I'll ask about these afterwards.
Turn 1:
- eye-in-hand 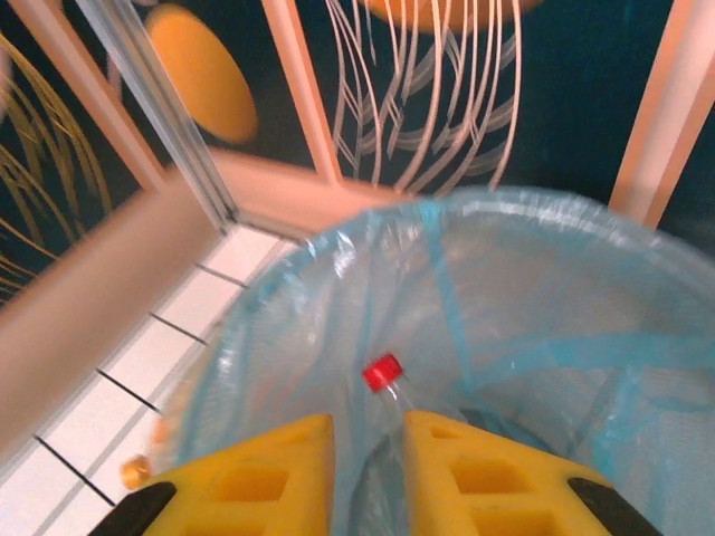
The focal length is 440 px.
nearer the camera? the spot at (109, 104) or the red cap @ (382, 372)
the red cap @ (382, 372)
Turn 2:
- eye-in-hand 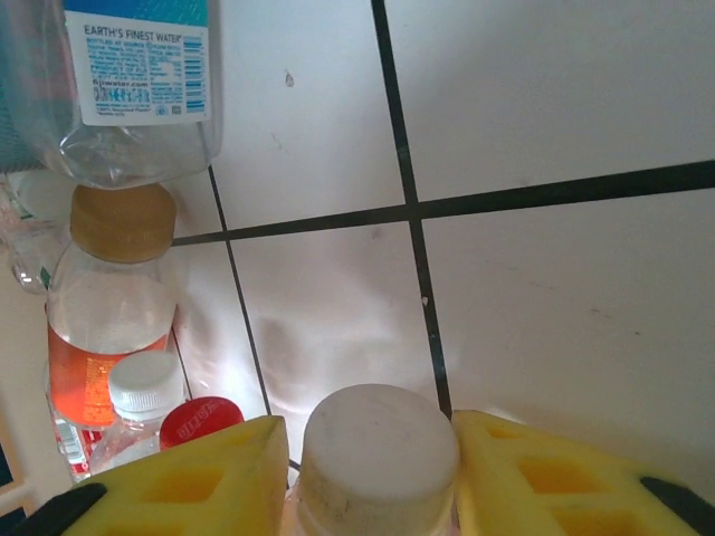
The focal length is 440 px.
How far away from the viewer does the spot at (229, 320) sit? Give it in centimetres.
19.9 cm
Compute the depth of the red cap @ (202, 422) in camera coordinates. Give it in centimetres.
16.2 cm
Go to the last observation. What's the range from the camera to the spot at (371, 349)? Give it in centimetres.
12.9 cm
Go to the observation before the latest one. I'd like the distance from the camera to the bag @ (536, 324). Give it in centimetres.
30.5 cm
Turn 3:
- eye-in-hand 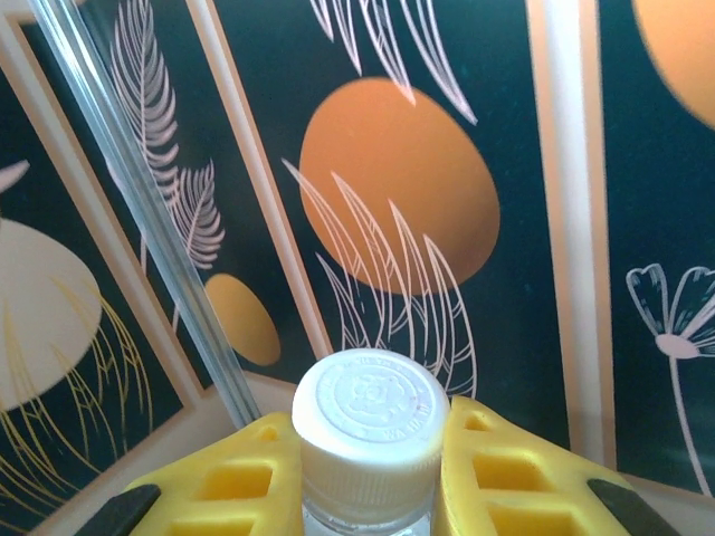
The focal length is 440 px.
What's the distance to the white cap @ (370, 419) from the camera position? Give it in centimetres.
8.2 cm
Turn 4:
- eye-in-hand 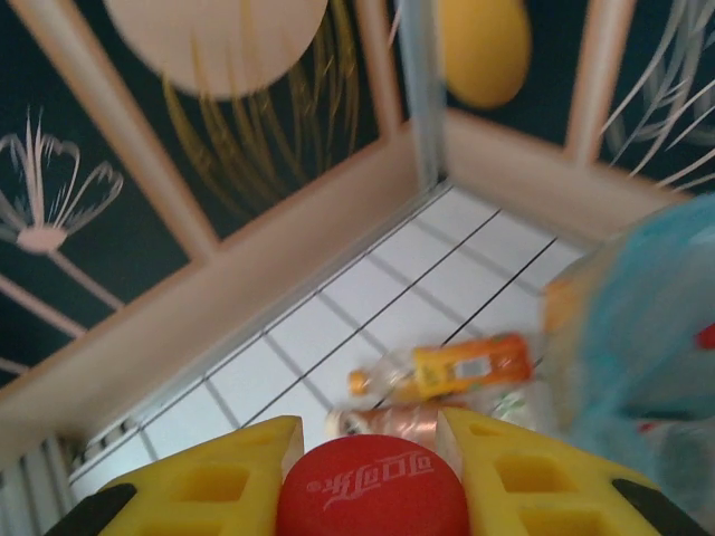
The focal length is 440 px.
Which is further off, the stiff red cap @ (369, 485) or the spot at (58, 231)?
the spot at (58, 231)
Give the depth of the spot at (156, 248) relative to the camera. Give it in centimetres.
56.1 cm
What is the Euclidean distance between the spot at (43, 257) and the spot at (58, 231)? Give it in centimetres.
3.4 cm
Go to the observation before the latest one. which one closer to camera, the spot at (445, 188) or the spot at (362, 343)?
the spot at (445, 188)
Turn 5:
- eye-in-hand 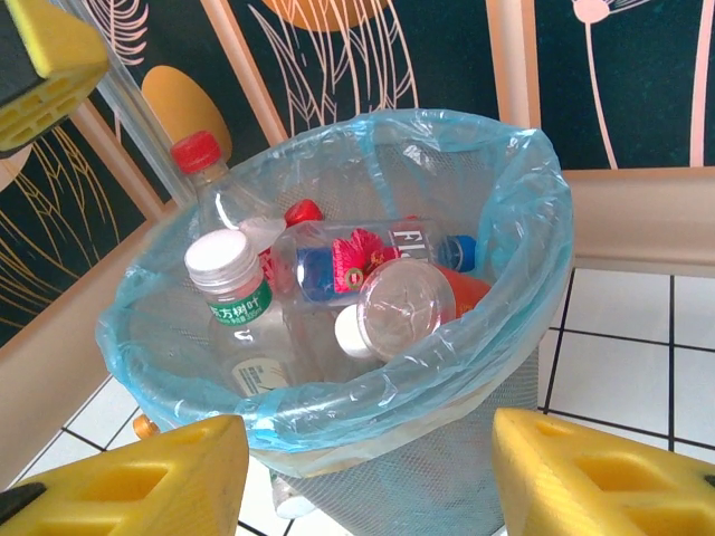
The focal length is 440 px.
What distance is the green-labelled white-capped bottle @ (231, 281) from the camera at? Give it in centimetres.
25.6 cm
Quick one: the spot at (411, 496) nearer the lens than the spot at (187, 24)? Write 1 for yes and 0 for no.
1
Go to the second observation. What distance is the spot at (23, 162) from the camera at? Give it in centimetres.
21.4 cm
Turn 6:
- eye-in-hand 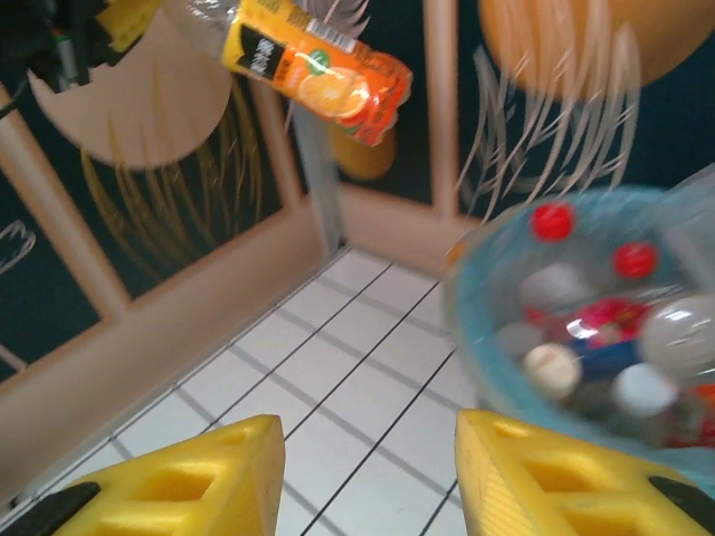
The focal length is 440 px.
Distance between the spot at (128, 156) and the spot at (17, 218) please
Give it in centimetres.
14.9 cm
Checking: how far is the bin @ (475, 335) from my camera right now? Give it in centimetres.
27.1 cm
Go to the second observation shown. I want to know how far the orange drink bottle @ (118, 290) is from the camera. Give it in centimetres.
20.1 cm
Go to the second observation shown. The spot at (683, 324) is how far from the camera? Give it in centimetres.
6.9 cm
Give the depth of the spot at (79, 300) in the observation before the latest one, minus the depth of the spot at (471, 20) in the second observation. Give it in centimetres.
61.6 cm
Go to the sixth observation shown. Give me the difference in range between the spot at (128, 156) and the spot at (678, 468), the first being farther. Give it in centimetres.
38.7 cm
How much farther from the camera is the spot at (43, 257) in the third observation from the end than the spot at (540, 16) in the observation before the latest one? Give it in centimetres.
7.3 cm
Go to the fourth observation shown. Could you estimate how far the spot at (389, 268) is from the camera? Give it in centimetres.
67.1 cm
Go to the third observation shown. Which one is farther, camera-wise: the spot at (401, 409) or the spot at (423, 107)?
the spot at (423, 107)
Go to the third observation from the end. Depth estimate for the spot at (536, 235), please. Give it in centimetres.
65.4 cm
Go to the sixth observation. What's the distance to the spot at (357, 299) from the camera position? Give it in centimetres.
74.9 cm
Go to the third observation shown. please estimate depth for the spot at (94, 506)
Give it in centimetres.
65.8 cm
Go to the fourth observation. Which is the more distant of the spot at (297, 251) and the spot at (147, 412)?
the spot at (297, 251)
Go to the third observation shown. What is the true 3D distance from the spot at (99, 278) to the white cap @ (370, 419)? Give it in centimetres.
69.3 cm
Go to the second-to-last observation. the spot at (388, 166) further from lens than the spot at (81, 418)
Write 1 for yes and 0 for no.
0
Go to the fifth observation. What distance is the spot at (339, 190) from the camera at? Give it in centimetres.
39.3 cm
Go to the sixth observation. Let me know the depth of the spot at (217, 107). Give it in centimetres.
65.4 cm
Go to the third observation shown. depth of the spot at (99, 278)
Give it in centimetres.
65.6 cm
